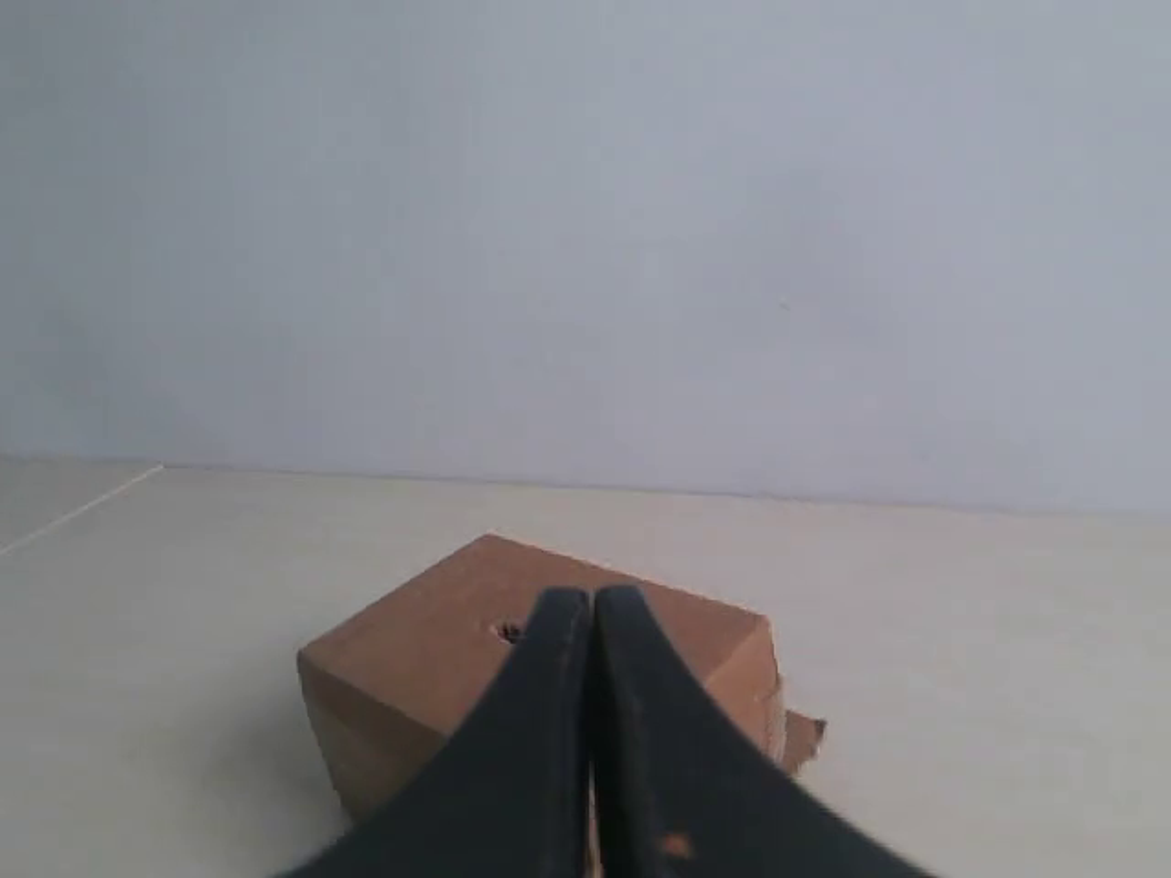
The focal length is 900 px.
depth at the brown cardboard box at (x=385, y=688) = 41.0 cm
